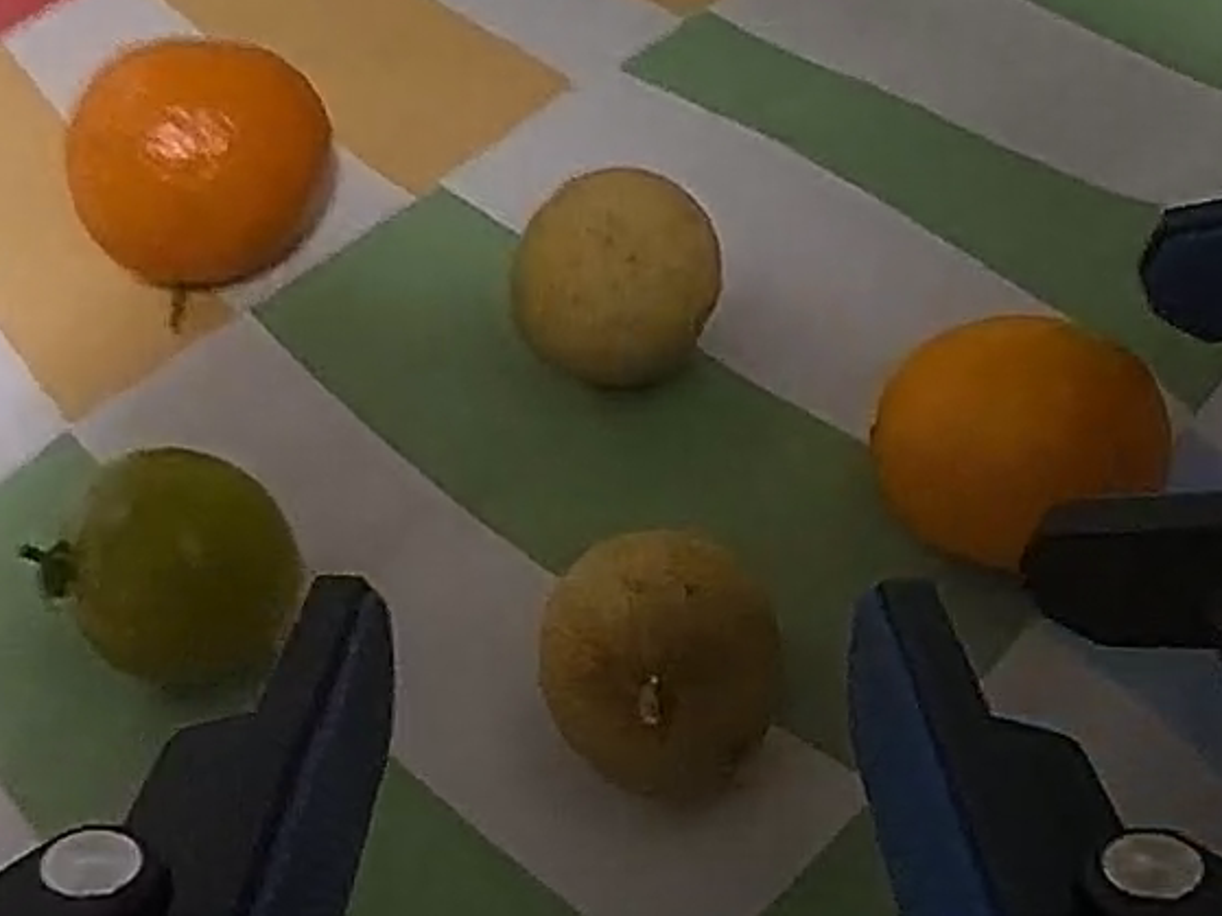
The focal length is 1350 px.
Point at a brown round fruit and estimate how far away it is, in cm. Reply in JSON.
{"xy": [652, 637], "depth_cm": 13.0}
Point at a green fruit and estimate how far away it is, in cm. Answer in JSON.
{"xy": [178, 567], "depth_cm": 14.2}
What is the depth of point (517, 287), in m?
0.177
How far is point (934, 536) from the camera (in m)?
0.151
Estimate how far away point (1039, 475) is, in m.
0.142
